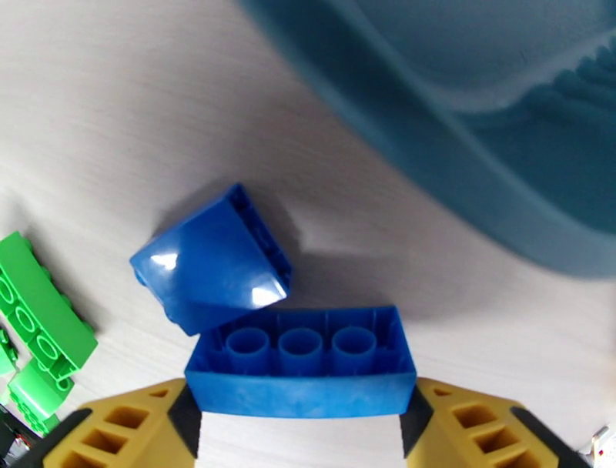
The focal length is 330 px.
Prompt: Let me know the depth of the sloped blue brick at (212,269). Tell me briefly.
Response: 8.2 cm, roughly.

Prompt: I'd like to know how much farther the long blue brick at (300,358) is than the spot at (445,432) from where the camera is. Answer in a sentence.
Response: The long blue brick at (300,358) sits 2.4 cm further back.

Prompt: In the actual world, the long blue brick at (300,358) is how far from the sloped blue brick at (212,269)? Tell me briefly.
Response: Around 3.3 cm, point to point.

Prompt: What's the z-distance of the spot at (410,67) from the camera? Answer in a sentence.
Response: Its depth is about 7.1 cm.

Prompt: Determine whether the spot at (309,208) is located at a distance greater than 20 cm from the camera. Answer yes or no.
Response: no

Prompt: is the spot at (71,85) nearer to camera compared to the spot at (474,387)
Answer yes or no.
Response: yes

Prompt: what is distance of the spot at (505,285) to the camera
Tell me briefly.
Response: Depth: 9.9 cm.

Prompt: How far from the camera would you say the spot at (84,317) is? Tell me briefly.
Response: Somewhere near 11.5 cm.

